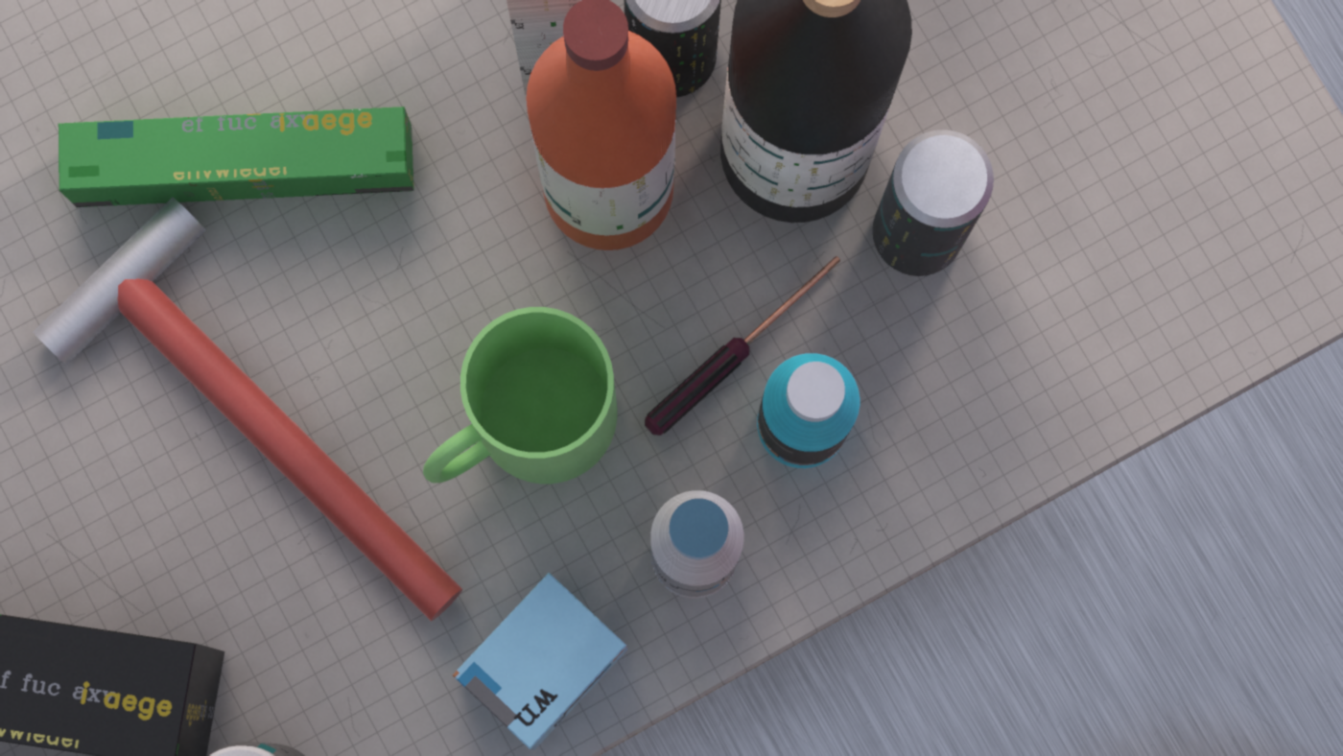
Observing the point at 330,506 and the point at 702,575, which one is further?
the point at 330,506

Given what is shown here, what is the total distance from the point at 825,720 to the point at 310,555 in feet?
2.597

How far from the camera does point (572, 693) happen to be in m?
1.305

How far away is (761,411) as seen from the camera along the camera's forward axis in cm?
132.1

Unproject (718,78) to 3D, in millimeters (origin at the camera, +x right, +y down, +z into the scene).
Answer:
(27, -176, 1412)

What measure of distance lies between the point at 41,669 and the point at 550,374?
324mm

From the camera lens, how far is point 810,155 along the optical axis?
1.246 metres

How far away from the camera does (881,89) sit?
3.832ft

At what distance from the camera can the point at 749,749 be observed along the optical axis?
80.73 inches

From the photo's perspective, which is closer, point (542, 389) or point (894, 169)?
point (894, 169)

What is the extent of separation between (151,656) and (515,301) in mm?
292

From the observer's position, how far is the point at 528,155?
1403 mm

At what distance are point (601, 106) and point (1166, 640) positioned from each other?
1.071 m

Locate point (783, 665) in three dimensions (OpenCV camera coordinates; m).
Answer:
(0.096, 0.246, 2.062)

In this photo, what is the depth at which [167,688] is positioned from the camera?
1.266 meters

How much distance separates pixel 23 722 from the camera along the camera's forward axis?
1263mm

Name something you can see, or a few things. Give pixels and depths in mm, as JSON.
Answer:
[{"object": "bottle", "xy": [808, 410], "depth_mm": 1256}]
